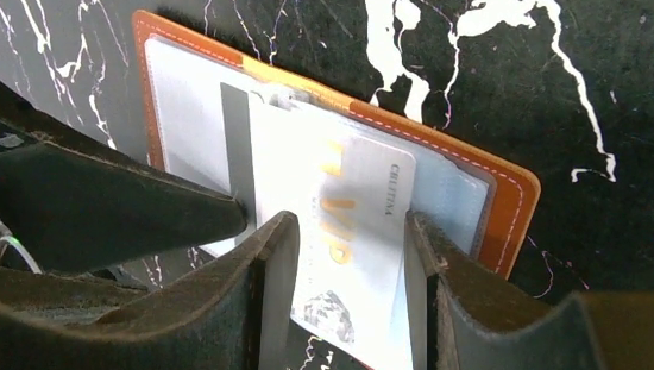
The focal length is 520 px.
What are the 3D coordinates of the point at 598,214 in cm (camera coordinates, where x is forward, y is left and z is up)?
(11.9, -6.6, -0.7)

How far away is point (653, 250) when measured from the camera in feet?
0.37

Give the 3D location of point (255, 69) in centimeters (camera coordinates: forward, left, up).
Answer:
(16.9, 2.3, 3.8)

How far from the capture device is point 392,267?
0.16 metres

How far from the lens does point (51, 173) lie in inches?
6.94

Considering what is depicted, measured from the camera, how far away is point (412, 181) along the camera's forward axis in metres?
0.14

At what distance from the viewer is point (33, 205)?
182mm

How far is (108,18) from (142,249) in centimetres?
9.8

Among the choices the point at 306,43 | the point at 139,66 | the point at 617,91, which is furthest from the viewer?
the point at 139,66

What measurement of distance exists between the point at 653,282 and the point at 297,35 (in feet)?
0.39

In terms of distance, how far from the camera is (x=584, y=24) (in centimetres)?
10.3

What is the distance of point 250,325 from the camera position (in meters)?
0.09

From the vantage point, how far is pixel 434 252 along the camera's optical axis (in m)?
0.10

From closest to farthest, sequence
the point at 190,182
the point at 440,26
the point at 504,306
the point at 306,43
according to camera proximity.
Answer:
the point at 504,306 < the point at 440,26 < the point at 306,43 < the point at 190,182

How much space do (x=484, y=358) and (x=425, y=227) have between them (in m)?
0.07

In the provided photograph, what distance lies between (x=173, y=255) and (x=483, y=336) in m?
0.25

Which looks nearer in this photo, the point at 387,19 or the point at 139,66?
the point at 387,19

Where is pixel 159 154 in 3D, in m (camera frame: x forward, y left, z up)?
(0.224, 0.070, 0.013)

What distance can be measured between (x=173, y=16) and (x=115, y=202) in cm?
7.0

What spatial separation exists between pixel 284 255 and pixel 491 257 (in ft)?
0.19

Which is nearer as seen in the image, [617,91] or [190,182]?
[617,91]

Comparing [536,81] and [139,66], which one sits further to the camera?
[139,66]

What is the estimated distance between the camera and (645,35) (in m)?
0.10
